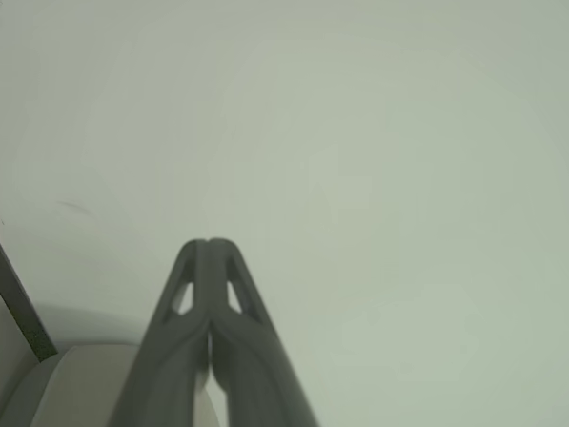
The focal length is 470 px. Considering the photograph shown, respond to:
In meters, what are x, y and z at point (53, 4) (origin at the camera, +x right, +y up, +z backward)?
(-0.246, 0.224, -0.460)

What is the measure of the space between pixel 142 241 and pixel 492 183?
0.462m

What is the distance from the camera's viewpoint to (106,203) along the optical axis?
2.013 ft

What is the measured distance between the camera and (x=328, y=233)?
650mm

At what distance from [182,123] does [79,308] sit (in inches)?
15.19

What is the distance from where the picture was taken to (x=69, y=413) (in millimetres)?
616

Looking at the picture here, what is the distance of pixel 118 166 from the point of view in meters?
0.579

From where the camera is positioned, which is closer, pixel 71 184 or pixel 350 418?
pixel 71 184

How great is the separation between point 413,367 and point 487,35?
0.536 m

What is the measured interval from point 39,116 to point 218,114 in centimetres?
22.3

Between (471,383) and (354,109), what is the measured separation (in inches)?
21.44

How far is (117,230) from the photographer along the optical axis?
2.100ft

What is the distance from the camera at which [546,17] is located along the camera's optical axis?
490mm

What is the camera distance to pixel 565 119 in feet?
1.828

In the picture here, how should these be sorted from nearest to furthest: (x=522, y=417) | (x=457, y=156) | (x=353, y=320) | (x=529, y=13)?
(x=529, y=13), (x=457, y=156), (x=353, y=320), (x=522, y=417)

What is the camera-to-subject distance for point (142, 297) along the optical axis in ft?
2.353

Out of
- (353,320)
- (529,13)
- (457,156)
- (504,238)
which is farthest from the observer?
(353,320)

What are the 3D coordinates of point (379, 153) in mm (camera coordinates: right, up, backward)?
(112, 71, -580)

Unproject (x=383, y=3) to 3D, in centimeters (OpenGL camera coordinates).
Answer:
(9.9, 21.1, -47.8)

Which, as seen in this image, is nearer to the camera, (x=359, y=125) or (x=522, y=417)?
(x=359, y=125)

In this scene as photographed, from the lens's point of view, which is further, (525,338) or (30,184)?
(525,338)

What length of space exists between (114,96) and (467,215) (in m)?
0.464

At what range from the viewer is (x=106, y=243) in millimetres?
654
